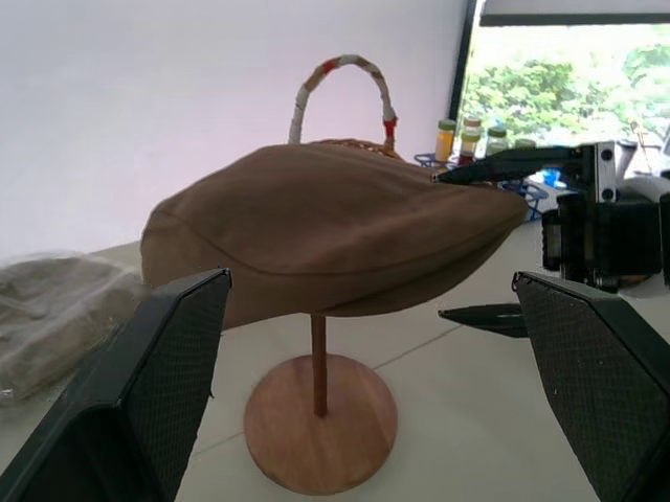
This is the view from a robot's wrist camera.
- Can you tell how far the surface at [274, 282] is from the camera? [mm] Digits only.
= 191
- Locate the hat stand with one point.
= [320, 419]
